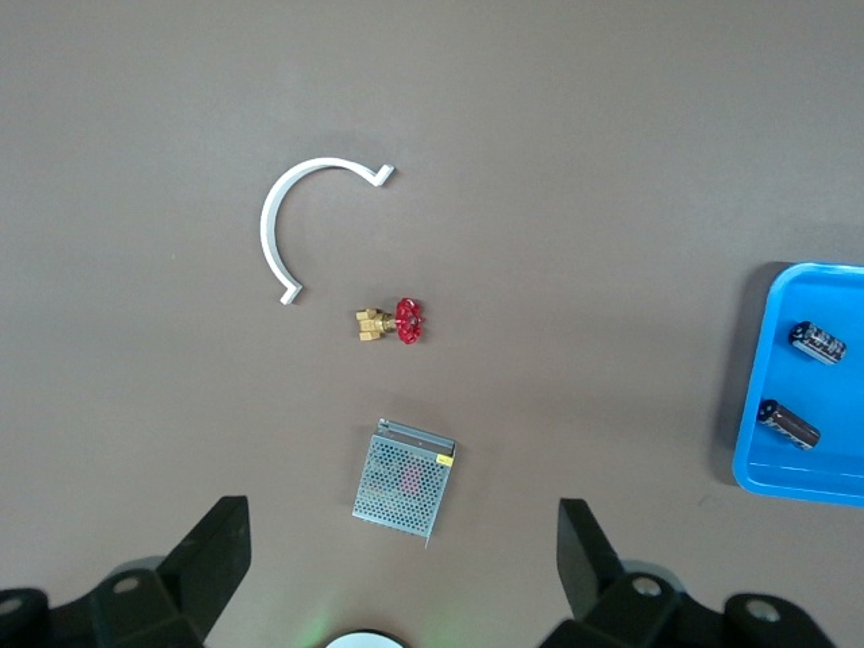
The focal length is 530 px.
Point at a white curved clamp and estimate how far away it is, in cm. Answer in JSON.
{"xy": [321, 162], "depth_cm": 58.3}
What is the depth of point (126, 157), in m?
0.619
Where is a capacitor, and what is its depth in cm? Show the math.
Location: (772, 415)
Edge pixels: (760, 406), (818, 443)
Size in pixels = √((818 - 760)² + (443 - 406)²) = 69 px
Physical size ≈ 7.2 cm
Depth = focal length × physical size / size in pixels = 530 × 7.2 / 69 = 55.3 cm
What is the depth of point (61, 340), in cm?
67.0
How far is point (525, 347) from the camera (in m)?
0.614
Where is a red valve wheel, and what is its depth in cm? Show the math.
Location: (409, 311)
Edge pixels: (409, 299), (409, 343)
Size in pixels = 343 - 299 = 44 px
Physical size ≈ 5.0 cm
Depth = focal length × physical size / size in pixels = 530 × 5.0 / 44 = 60.2 cm
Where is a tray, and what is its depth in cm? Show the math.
Location: (824, 293)
Edge pixels: (798, 263), (798, 498)
Size in pixels = 498 - 263 = 235 px
Physical size ≈ 26.6 cm
Depth = focal length × physical size / size in pixels = 530 × 26.6 / 235 = 60.0 cm
